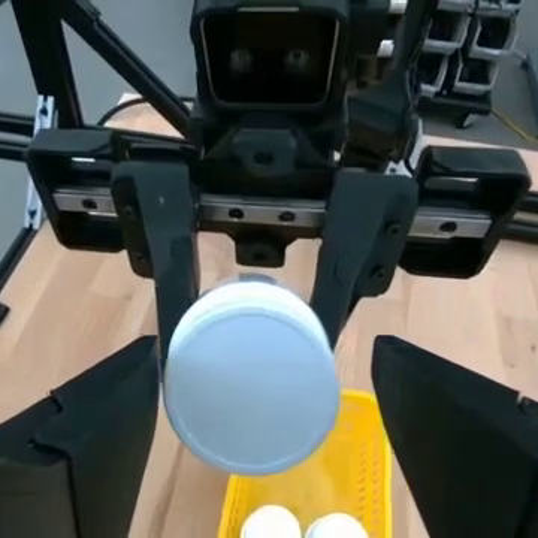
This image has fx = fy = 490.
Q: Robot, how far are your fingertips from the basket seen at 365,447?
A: ~342 mm.
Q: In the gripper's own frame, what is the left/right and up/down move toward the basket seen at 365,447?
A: Right 114 mm, then down 225 mm.
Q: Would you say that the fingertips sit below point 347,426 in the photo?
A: No.
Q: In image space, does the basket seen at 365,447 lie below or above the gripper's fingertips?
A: Below.
